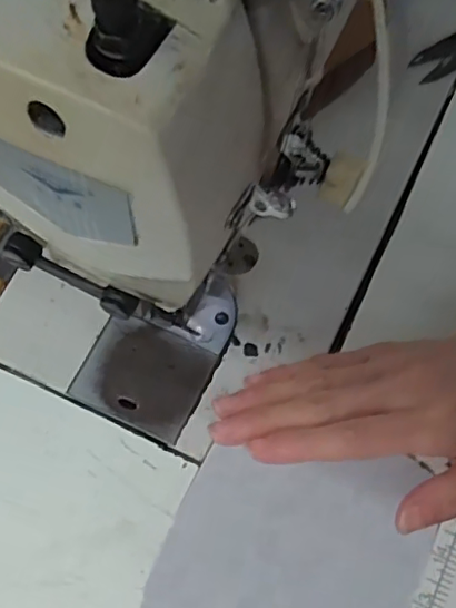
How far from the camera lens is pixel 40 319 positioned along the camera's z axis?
0.365m

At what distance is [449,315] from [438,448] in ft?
0.363

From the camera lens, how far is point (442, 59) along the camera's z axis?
438 millimetres

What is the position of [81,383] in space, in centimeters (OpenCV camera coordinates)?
(-7.7, 4.2, 34.8)

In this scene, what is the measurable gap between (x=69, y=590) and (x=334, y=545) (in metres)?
0.129

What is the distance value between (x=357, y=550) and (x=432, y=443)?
73 millimetres

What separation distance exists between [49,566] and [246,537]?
0.096 m

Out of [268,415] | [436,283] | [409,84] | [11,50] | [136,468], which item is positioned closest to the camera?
[11,50]

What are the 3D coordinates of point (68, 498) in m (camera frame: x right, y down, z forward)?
(-0.079, 0.097, 0.322)

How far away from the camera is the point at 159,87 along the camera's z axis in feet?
0.508

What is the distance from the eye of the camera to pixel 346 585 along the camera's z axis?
1.013ft

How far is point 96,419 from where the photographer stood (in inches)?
13.42

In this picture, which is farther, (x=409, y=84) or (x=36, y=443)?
(x=409, y=84)

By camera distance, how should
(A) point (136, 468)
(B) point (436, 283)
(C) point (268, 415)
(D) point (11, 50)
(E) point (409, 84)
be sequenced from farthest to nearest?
(E) point (409, 84), (B) point (436, 283), (A) point (136, 468), (C) point (268, 415), (D) point (11, 50)

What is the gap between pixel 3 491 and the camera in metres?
0.321

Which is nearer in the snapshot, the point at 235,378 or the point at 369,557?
the point at 369,557

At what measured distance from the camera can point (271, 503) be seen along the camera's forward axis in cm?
32.3

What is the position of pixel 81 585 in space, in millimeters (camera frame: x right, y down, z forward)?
(-70, 134, 304)

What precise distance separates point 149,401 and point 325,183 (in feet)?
0.509

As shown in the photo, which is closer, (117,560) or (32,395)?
(117,560)

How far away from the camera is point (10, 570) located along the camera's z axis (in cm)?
30.6

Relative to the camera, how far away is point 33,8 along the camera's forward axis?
0.156 m
